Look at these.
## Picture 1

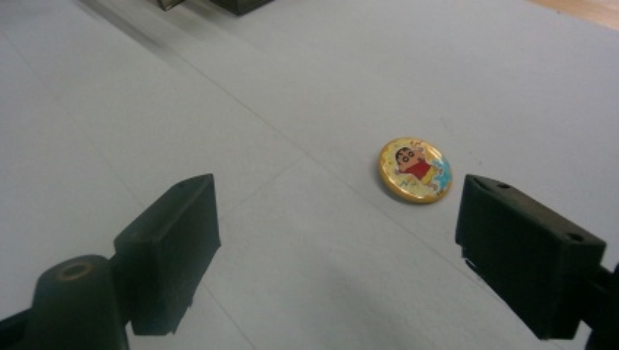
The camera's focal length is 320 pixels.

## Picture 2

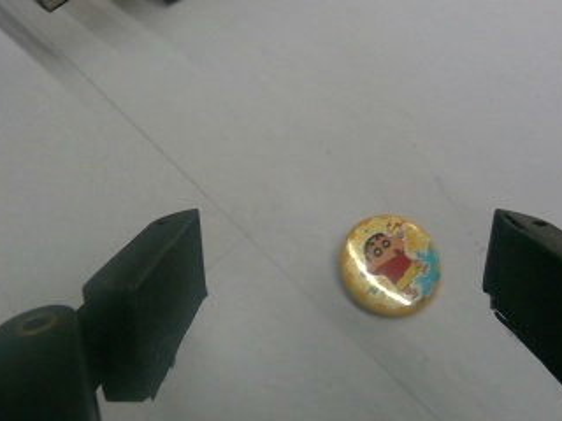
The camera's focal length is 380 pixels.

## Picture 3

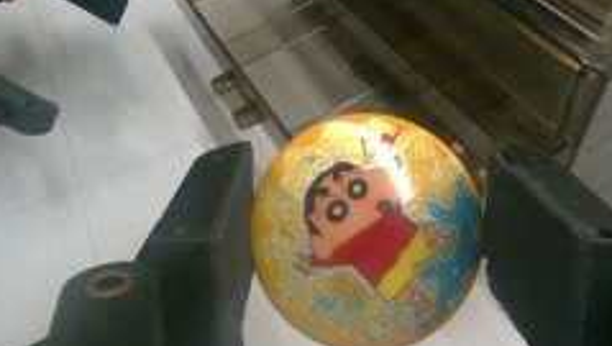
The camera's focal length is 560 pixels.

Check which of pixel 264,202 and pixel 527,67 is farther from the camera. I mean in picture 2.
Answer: pixel 527,67
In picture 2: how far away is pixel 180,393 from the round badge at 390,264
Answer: 9.9 cm
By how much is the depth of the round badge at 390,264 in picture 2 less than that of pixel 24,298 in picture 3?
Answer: 8.6 cm
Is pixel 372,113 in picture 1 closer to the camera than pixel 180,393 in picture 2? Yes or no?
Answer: no
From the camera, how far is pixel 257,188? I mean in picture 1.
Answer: 18.5 cm
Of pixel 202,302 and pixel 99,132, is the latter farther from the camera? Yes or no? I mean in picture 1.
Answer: yes
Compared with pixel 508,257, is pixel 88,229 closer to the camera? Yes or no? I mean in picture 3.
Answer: no
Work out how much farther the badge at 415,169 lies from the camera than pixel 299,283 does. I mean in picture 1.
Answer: 3.0 cm
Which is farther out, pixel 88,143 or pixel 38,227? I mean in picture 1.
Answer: pixel 88,143
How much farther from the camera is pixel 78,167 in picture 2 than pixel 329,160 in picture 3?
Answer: 11.6 cm
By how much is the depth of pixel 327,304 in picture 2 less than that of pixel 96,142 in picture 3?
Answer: 14.0 cm
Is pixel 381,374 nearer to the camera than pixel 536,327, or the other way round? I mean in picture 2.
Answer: pixel 536,327
